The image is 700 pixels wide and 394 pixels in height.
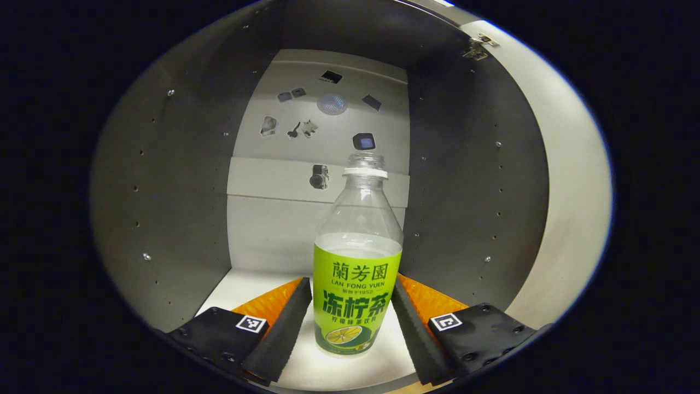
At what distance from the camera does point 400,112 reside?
1.067ft

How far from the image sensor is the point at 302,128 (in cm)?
28.1

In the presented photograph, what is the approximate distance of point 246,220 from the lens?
26.8 cm

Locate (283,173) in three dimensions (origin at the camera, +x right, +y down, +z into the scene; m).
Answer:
(-0.110, -0.048, 0.275)

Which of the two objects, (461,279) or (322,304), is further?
(461,279)

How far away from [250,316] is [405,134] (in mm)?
389

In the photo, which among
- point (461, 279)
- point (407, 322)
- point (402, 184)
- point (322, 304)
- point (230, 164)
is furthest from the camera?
point (402, 184)

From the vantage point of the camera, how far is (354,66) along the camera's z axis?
0.980 feet

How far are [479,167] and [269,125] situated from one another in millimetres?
346

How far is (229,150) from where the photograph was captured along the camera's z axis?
0.245 m

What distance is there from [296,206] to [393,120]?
270mm

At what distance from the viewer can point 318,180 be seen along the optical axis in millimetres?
285

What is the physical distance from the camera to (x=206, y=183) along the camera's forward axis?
0.621ft

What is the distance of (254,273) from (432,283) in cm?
32.4

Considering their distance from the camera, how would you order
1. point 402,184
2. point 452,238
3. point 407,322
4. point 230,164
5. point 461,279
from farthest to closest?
1. point 402,184
2. point 230,164
3. point 452,238
4. point 461,279
5. point 407,322

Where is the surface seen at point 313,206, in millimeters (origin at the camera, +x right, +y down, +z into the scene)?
(-60, 14, 285)

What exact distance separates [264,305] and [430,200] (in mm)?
278

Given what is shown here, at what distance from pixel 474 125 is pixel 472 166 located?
68 millimetres

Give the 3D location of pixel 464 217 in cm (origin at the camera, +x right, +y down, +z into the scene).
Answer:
(15.6, 2.9, 19.8)

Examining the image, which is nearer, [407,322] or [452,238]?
[407,322]

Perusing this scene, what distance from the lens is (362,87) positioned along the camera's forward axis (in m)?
0.304

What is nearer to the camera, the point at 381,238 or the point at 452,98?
the point at 381,238

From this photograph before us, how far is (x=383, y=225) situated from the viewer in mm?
106
